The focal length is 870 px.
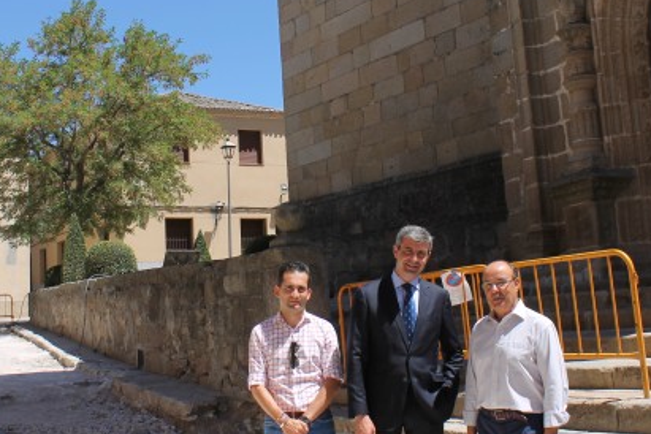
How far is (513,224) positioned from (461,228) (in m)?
0.94

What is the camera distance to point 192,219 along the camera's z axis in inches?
1225

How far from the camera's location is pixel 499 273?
3607mm

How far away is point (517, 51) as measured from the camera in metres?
9.07

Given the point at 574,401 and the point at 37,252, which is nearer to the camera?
the point at 574,401

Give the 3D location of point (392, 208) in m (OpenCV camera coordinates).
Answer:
(0.84, -0.11, 11.09)

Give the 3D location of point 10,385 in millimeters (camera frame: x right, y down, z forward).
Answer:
(-4325, 2315, 11701)

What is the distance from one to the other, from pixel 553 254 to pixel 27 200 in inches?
645

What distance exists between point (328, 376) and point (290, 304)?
0.37 m

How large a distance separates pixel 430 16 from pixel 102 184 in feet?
43.2

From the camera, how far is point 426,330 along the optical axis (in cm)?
382

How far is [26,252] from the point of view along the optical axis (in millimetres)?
36052

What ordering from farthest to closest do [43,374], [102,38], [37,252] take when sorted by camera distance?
[37,252], [102,38], [43,374]

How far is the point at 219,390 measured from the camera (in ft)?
27.6

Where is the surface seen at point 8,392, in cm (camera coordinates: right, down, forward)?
(-406, 224, 1093)

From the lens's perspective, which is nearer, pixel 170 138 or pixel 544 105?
pixel 544 105

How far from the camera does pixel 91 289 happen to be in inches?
595

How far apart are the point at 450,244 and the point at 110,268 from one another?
1118cm

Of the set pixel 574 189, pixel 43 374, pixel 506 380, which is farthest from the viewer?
pixel 43 374

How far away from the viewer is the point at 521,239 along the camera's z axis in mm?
8989

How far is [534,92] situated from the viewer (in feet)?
29.2

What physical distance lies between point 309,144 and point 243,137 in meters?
20.2
